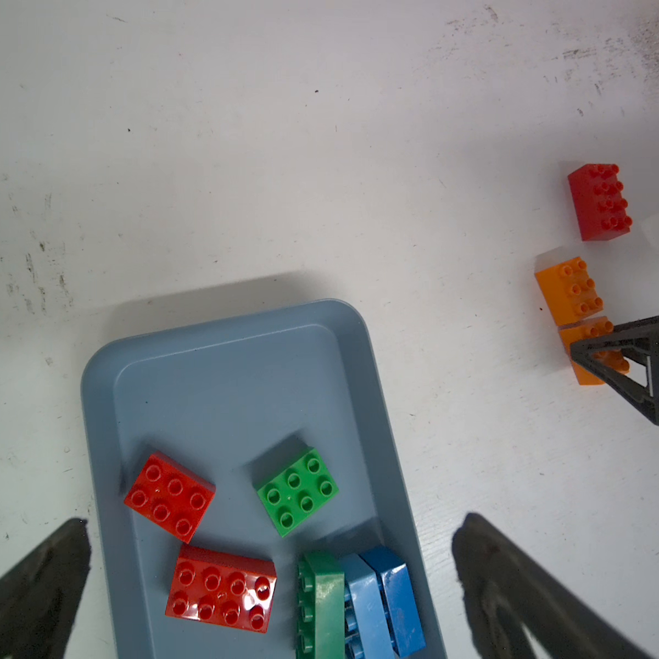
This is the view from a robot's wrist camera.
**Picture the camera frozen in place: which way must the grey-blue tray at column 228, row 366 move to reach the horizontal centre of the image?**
right

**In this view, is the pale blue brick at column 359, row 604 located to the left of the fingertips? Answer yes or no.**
no

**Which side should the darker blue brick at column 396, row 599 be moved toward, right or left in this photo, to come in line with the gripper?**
left

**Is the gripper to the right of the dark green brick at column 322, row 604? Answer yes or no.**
no

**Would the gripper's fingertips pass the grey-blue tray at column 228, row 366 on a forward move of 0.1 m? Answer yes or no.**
no

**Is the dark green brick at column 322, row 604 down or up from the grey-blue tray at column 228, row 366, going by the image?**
down

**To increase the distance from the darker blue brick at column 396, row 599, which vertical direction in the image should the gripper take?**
up

